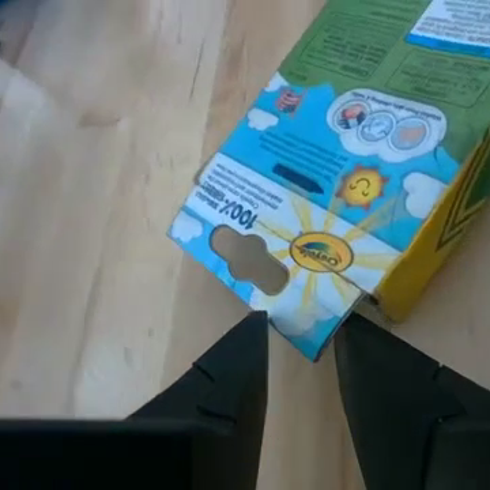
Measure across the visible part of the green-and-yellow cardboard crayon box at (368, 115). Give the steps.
Actual size ≈ 7.2 cm
Endpoints: (289, 56), (484, 202)
Apparent size = sqrt((484 - 289)^2 + (202 - 56)^2) = 244 px
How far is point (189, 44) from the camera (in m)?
0.224
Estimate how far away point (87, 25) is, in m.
0.282
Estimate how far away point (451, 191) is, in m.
0.098
